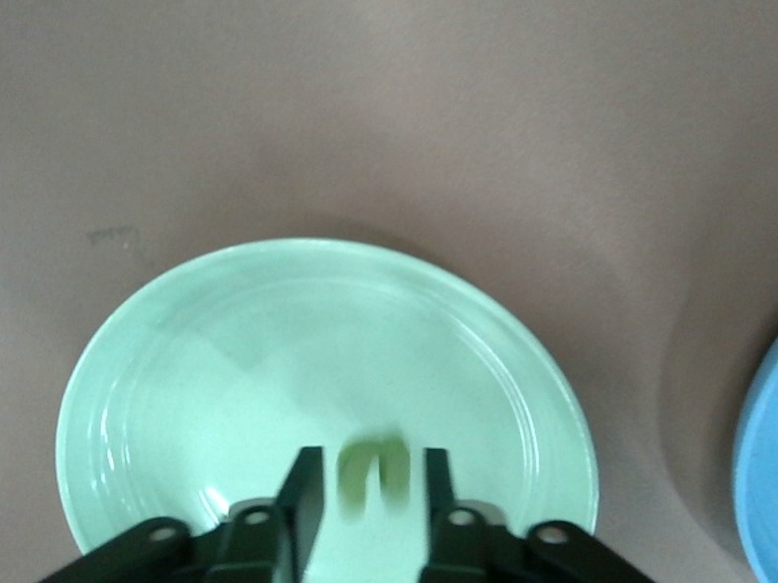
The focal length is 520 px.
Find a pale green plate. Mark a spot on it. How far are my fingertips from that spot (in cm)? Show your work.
Where the fingertips would meet: at (372, 498), depth ≈ 16.4 cm
Pale green plate: at (264, 349), depth ≈ 18.9 cm
Forward = object depth - fingertip depth = 18.9 - 16.4 = 2.5 cm
Right of the fingertips ≈ -4.1 cm
Down from the fingertips ≈ -4.5 cm
Straight-line distance = √(forward² + right² + down²) = √(2.5² + (-4.1)² + (-4.5)²) = 6.6 cm
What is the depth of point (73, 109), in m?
0.179
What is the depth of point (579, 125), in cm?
17.2
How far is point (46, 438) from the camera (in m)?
0.218
